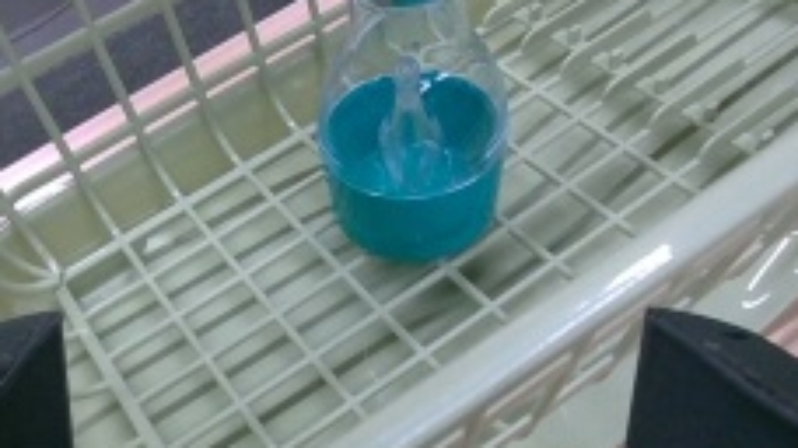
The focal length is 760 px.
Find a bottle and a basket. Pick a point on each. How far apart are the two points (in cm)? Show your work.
Bottle: at (411, 131), depth ≈ 23.6 cm
Basket: at (757, 33), depth ≈ 32.8 cm
Difference across the image ≈ 17.7 cm
Depth difference = 32.8 − 23.6 = 9.2 cm
Distance = √(difference across the image² + depth difference²) = √(17.7² + 9.2²) = 19.9 cm
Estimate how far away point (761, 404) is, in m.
0.076
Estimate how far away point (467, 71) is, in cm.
23.1
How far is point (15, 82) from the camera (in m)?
0.272
